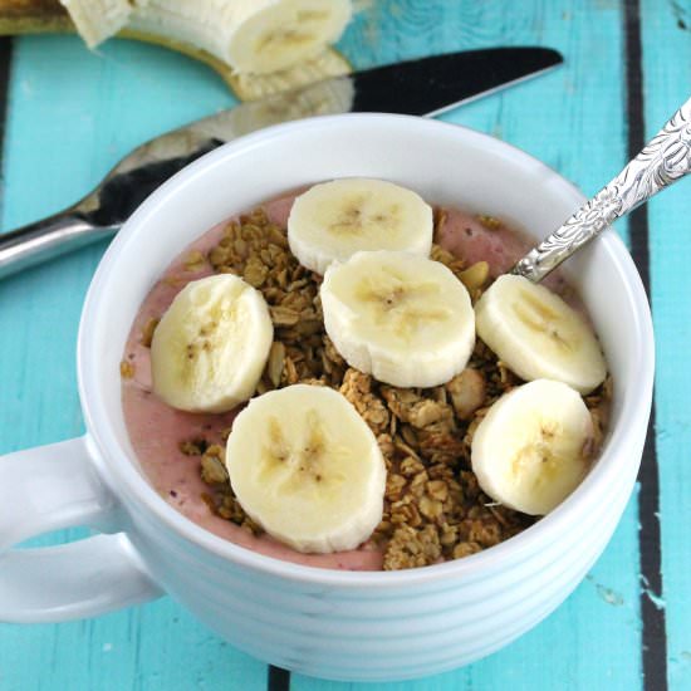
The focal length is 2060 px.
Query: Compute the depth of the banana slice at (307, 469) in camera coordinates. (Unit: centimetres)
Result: approximately 40.1 centimetres
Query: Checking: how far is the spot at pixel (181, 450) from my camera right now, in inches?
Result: approximately 16.4 inches
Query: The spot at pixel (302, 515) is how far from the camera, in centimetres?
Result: approximately 39.5 centimetres
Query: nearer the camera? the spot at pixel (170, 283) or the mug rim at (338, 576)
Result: the mug rim at (338, 576)
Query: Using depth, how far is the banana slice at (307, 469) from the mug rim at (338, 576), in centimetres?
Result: approximately 3.1 centimetres
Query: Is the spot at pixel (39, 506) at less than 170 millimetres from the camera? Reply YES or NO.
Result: NO
